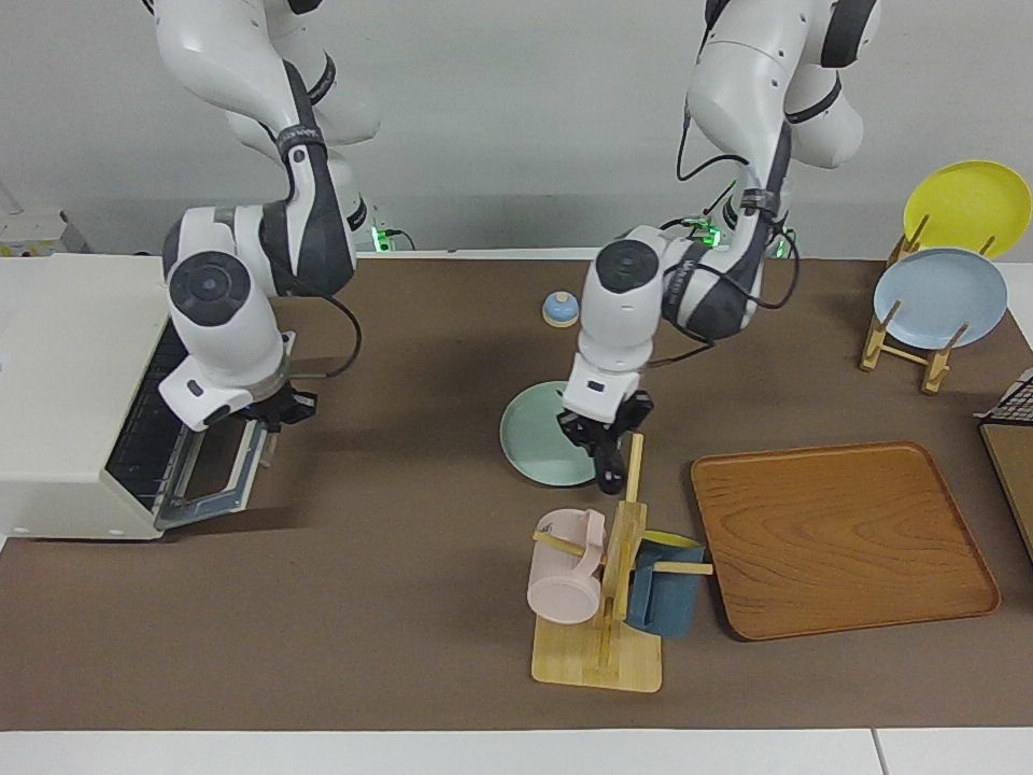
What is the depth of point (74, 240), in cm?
189.3
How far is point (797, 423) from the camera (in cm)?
104.2
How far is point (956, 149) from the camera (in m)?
1.815
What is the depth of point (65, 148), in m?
1.690
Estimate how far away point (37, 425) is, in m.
0.776
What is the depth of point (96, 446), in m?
0.764
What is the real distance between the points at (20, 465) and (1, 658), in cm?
26.7
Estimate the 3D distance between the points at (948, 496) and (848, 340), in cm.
30.3
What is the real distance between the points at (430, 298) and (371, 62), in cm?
73.6
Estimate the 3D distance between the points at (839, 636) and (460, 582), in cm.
49.7
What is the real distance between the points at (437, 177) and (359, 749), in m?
1.456
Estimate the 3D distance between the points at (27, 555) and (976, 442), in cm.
138.5
